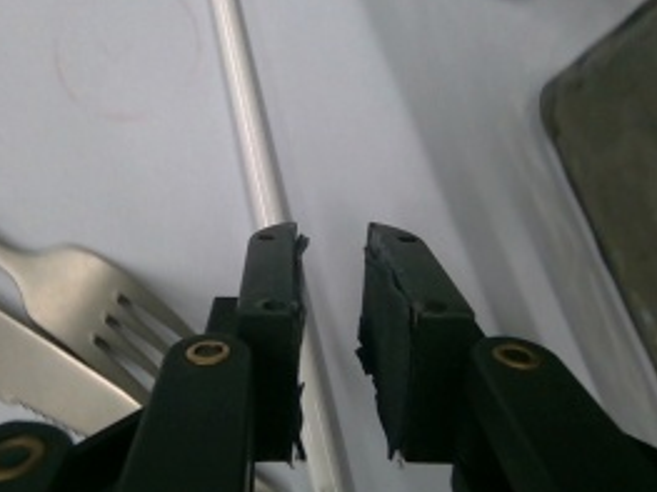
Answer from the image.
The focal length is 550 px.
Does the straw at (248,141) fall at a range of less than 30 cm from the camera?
yes
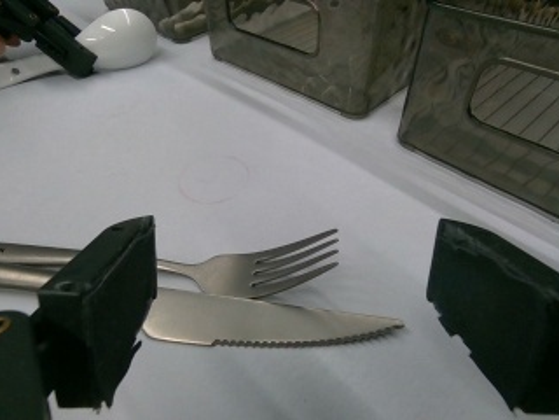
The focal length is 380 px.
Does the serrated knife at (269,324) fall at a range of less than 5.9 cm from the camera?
no
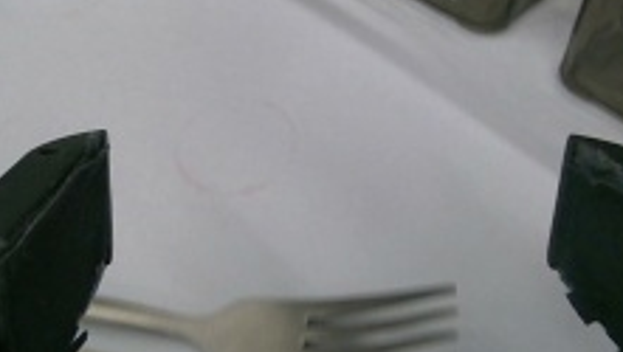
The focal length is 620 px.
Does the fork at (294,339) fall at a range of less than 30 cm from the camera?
yes
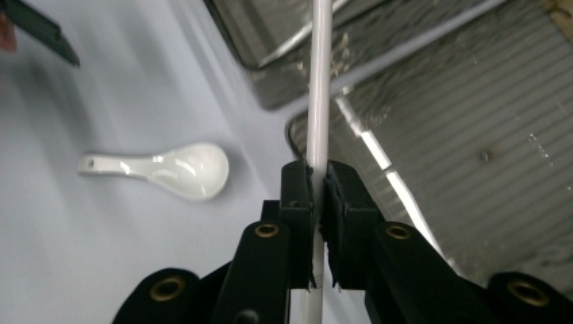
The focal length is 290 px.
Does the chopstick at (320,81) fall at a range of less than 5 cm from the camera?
no
